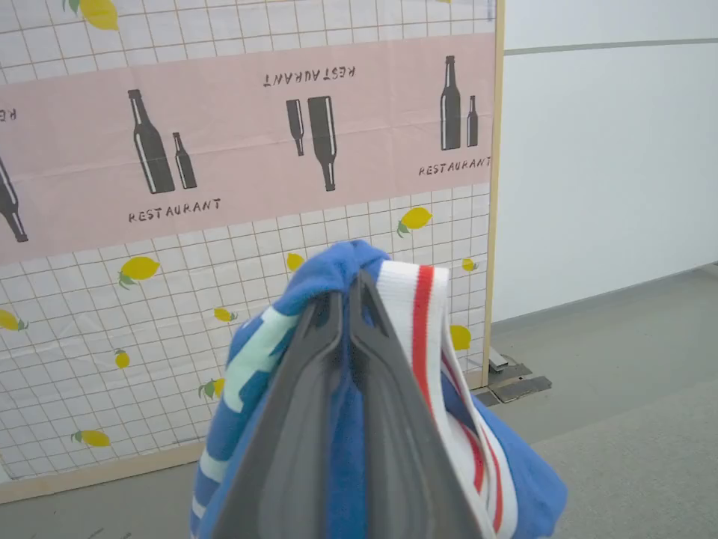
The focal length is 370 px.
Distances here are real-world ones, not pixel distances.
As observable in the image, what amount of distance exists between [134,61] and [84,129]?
0.14 meters

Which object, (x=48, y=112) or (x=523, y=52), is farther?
(x=523, y=52)

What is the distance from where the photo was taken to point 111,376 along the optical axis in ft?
2.46

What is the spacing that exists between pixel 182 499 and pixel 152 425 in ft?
0.57

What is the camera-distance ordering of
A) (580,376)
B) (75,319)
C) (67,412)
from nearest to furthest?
(75,319) → (67,412) → (580,376)

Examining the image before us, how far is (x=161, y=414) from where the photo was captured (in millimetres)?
819

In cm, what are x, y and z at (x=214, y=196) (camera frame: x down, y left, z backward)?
(-13.5, 26.9, -66.2)

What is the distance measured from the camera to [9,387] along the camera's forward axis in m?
0.70

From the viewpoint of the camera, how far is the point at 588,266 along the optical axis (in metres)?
1.23

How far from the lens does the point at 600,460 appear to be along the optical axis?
0.47m

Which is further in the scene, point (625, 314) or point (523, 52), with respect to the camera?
point (625, 314)

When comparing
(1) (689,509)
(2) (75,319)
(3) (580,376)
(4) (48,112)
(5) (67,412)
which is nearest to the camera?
(1) (689,509)

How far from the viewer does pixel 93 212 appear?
24.18 inches

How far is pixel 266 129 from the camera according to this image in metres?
0.64

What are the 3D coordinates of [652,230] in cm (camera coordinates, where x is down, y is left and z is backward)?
(-12.9, -95.5, -124.4)

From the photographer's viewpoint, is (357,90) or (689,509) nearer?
(689,509)

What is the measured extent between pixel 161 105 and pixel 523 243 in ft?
3.25

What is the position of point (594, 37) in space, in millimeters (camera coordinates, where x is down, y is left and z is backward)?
(-583, -591, -925)

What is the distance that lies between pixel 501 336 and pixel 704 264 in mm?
855

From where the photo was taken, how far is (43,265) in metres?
0.62

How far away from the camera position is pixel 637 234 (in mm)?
1232

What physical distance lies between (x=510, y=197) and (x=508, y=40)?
386 mm

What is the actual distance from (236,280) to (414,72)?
0.53 meters
